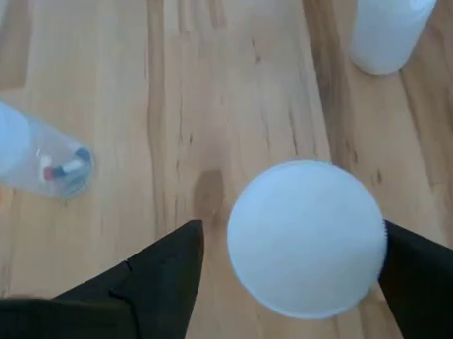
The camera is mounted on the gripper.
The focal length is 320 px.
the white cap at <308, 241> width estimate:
4.3 cm.
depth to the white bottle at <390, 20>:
13.5 cm.
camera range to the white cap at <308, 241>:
8.7 cm.
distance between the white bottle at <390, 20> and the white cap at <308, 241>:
10.6 cm.
